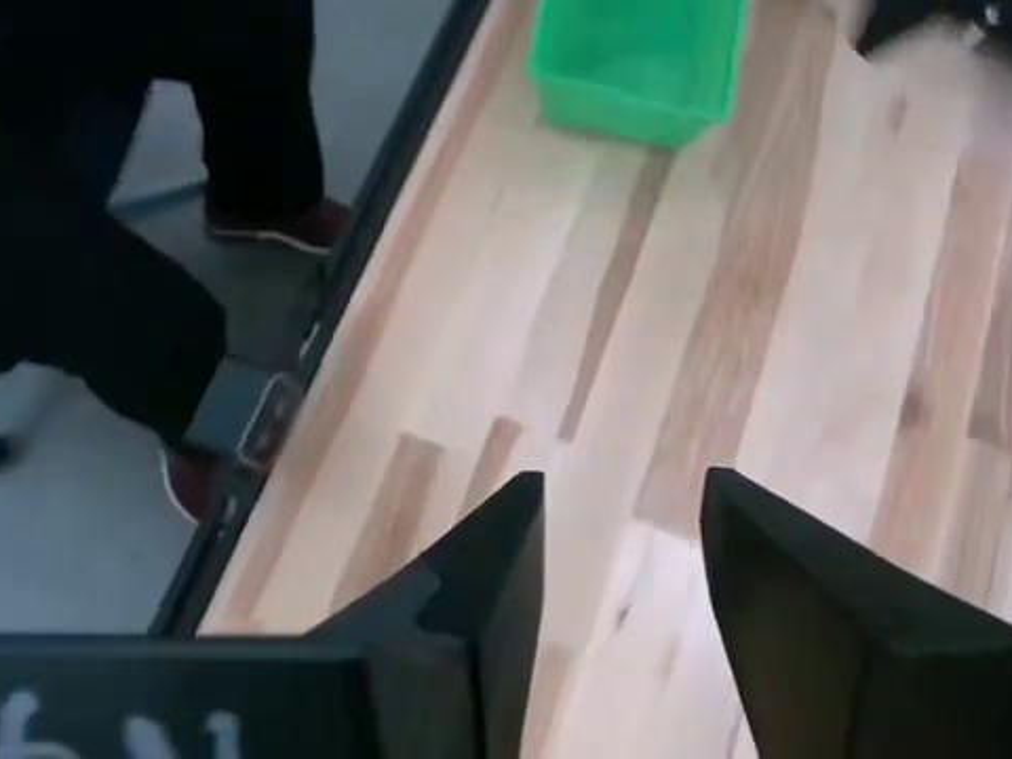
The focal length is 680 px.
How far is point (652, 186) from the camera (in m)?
0.436
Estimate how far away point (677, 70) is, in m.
0.461
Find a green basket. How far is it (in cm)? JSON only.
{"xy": [633, 62], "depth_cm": 45.9}
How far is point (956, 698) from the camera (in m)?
0.048
